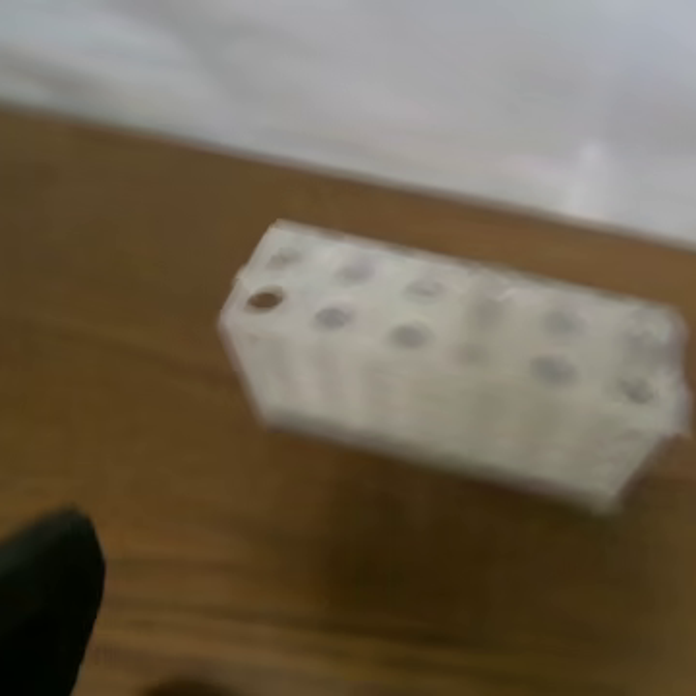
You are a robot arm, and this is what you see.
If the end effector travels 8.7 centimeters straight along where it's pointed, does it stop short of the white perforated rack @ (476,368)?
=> Yes
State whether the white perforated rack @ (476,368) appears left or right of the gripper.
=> Right
